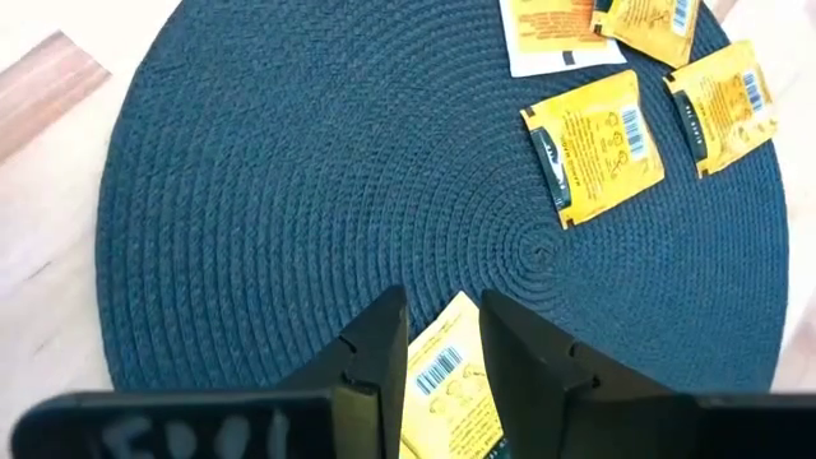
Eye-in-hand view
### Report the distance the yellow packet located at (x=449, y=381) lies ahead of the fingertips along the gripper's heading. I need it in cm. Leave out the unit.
5.5

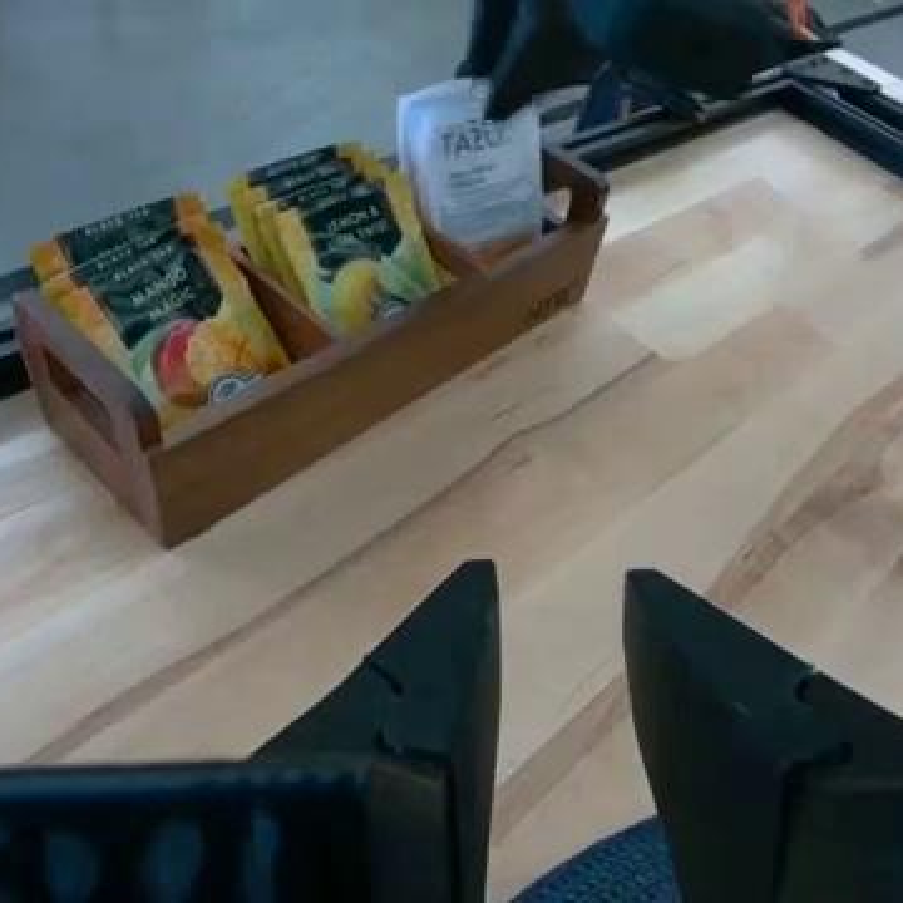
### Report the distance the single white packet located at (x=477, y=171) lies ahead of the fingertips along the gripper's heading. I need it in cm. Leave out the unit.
27.3

